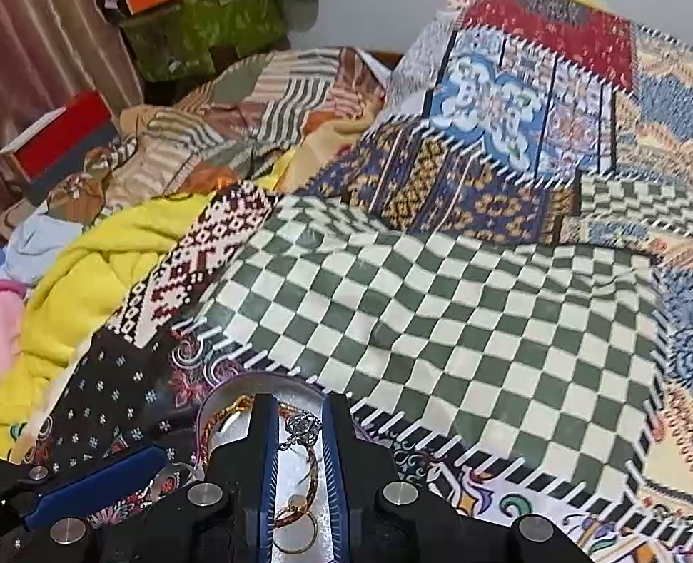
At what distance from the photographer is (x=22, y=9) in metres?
1.021

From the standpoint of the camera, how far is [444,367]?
201 millimetres

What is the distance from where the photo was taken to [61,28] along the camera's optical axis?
3.782 feet

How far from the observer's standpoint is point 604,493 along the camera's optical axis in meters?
0.146

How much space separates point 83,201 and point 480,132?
24.30 inches

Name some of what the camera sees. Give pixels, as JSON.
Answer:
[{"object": "silver chain", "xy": [301, 429]}]

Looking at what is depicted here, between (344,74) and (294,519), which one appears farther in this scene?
(344,74)

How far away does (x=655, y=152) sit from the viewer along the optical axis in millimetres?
370

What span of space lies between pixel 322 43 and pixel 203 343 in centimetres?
159.7

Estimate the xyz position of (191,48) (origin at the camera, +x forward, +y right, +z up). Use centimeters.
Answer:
(122.2, -47.6, 76.5)

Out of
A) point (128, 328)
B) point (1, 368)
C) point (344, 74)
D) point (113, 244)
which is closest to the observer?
point (128, 328)

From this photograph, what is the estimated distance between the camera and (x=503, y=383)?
0.185m

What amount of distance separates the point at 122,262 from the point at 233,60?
88.0 cm

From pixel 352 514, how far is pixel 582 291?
19.6 centimetres

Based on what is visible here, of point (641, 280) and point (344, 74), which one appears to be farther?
point (344, 74)

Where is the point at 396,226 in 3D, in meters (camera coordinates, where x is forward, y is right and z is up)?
(0.357, 0.041, 0.045)

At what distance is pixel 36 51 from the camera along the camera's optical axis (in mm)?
1132

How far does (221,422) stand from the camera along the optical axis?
18.6cm
